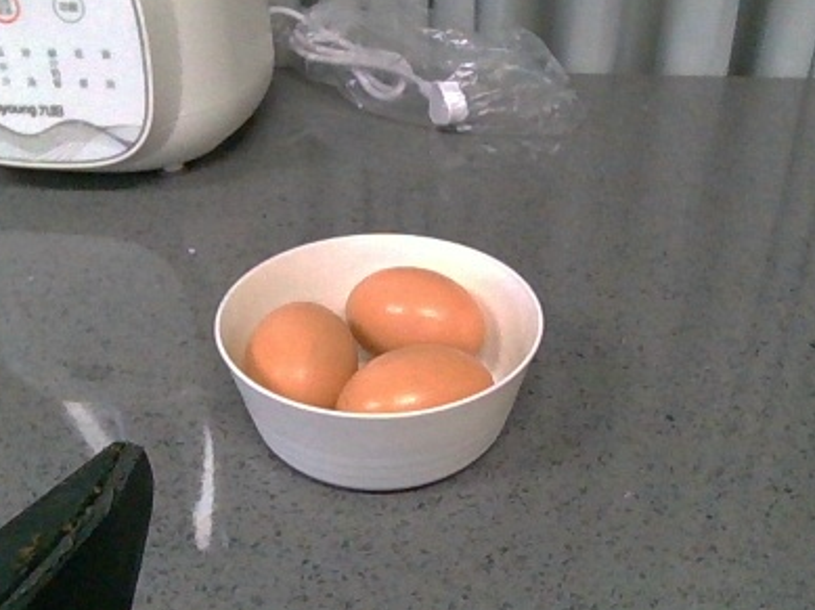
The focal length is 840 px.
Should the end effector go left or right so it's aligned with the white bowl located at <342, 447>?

left

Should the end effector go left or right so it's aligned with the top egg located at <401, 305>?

left

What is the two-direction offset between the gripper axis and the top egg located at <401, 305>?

left by 0.4 inches, down by 4.0 inches

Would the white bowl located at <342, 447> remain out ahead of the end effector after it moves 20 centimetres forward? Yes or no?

no

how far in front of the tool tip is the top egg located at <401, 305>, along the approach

8.0 inches

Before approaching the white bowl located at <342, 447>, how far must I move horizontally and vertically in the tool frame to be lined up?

left by 1.2 inches, down by 4.5 inches

